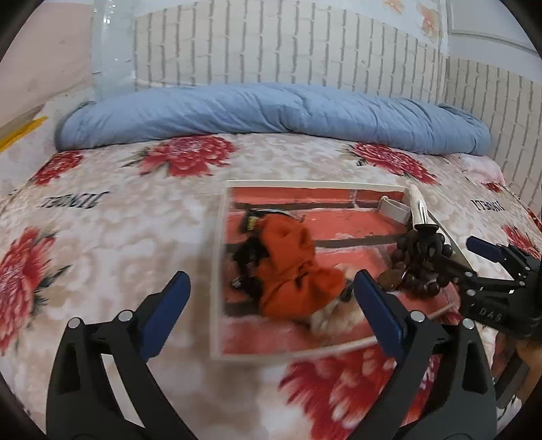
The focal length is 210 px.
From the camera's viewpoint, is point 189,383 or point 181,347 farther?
point 181,347

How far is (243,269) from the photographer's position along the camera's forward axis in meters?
0.188

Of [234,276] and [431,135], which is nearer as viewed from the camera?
[234,276]

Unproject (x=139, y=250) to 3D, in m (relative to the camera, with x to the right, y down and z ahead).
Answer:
(-0.163, 0.043, 0.220)

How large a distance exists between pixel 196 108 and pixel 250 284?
56.3cm

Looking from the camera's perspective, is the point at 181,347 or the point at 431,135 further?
the point at 431,135

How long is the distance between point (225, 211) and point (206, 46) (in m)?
0.944

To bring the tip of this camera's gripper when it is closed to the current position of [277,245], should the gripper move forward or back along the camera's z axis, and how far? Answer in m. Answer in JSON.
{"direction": "forward", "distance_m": 0.023}

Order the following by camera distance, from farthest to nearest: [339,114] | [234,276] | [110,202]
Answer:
1. [339,114]
2. [110,202]
3. [234,276]

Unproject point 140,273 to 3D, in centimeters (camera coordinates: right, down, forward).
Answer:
(-14.6, 6.4, 19.4)

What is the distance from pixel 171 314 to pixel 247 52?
1.058 meters

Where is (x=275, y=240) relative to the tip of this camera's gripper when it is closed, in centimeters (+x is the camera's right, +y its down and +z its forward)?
(0.4, -1.6, 2.4)

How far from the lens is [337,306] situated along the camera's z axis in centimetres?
16.4

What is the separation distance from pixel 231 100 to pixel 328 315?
605 millimetres

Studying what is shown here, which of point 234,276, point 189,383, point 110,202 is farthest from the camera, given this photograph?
point 110,202

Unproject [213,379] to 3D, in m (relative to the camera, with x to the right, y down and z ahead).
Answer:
(-0.045, 0.131, 0.125)

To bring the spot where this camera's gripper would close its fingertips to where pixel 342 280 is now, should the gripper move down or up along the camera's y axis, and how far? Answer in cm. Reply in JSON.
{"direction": "down", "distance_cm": 1.9}

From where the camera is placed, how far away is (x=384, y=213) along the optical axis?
297mm

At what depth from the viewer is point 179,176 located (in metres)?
0.374

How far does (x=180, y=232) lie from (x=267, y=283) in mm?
151

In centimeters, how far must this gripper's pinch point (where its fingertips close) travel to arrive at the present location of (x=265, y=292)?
3.5

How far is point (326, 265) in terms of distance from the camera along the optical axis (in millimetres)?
228

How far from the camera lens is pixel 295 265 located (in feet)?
0.520

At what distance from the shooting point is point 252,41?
724 mm

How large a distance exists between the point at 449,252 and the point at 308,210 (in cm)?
21.5

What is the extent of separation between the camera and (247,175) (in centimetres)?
38.5

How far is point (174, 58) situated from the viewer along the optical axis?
72.2 centimetres
